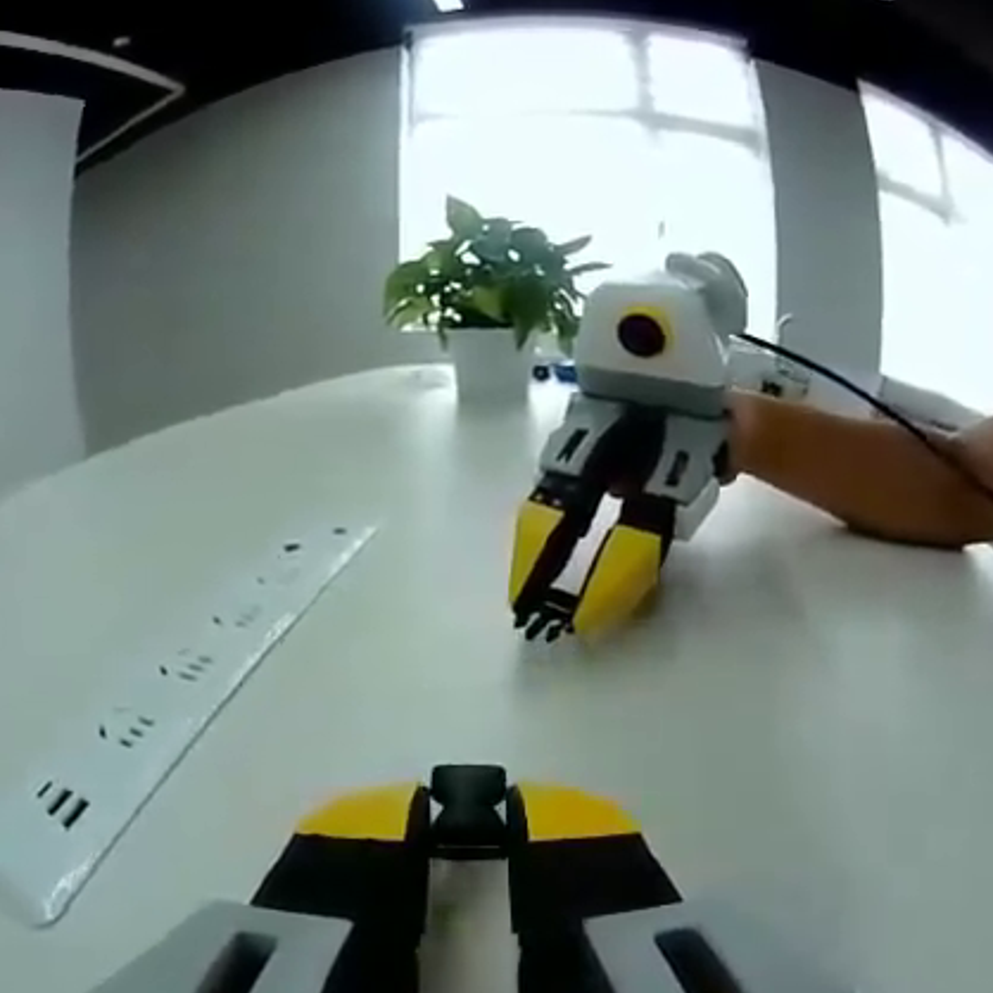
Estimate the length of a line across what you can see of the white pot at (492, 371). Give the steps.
Real span: about 13.1 cm
Opposite edges: (454, 368), (530, 368)
Span in the image = 530 - 454 = 76 px
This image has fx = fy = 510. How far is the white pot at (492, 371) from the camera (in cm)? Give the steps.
Depth = focal length * real span / span in the image = 510 * 13.1 / 76 = 87.9 cm
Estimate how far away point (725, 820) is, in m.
0.121
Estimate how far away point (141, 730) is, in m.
0.158
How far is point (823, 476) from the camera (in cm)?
28.8
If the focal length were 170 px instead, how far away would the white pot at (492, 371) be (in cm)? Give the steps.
Depth = focal length * real span / span in the image = 170 * 13.1 / 76 = 29.3 cm
